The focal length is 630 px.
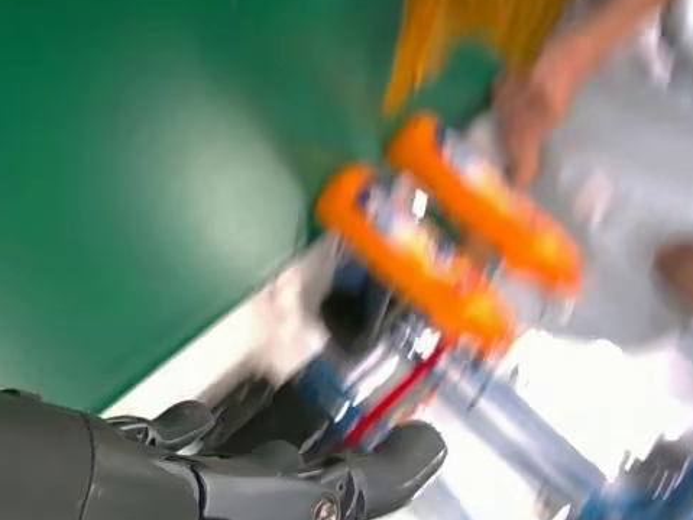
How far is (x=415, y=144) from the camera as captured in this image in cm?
76.2

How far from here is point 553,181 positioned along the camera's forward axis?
0.995 metres

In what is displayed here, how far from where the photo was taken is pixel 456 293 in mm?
676

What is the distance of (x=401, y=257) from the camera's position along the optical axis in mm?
689

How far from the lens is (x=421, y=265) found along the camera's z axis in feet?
2.243

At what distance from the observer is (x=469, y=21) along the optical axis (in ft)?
1.879

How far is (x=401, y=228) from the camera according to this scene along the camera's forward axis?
701 mm

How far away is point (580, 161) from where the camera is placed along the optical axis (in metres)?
0.966
